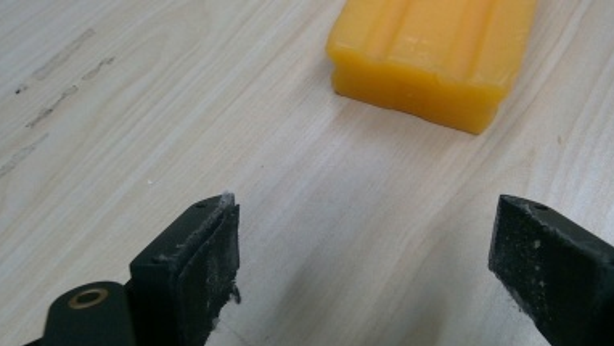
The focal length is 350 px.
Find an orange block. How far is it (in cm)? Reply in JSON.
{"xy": [436, 55], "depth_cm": 12.5}
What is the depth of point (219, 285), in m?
0.08
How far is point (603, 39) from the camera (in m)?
0.16
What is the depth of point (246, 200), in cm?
14.4
